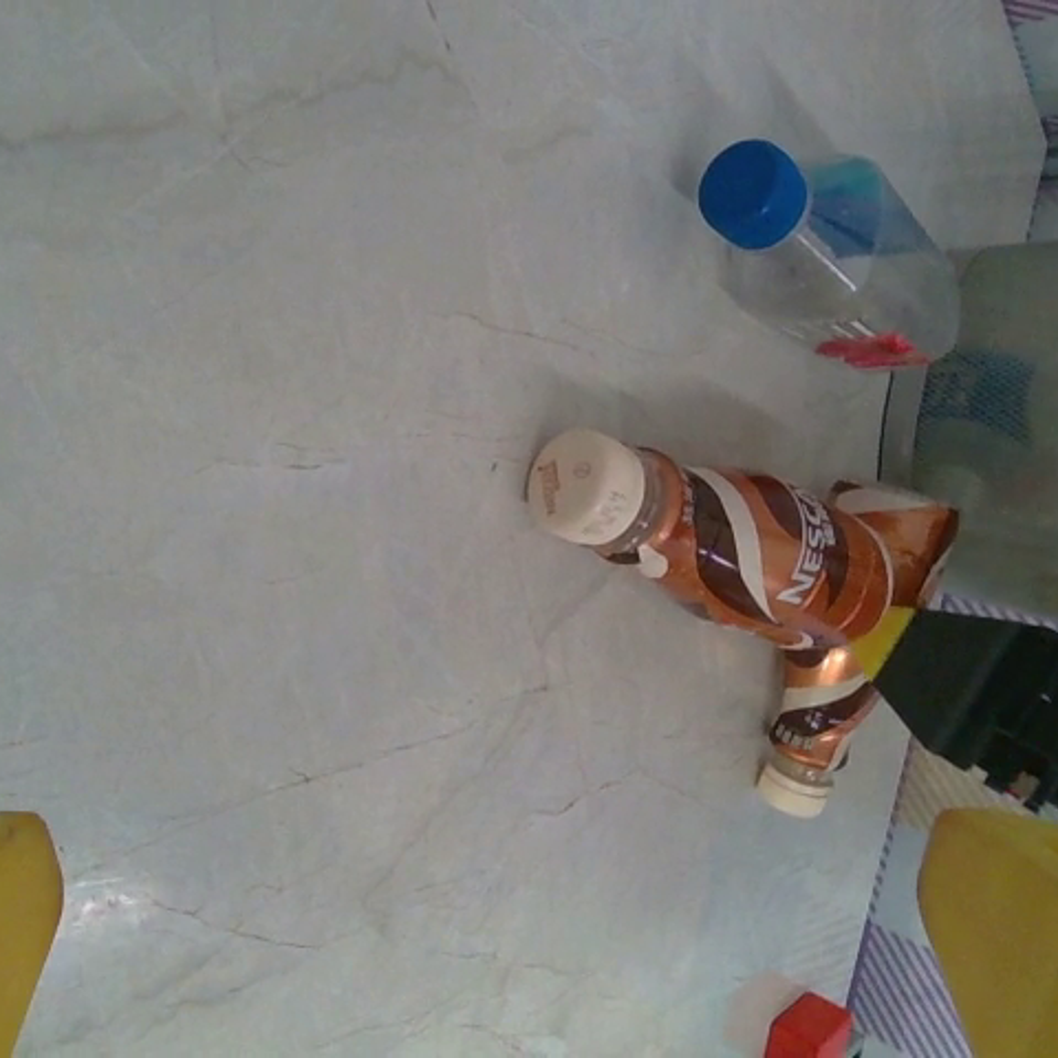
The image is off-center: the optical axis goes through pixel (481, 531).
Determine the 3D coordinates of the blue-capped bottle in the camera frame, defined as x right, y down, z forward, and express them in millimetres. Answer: (120, -91, 293)
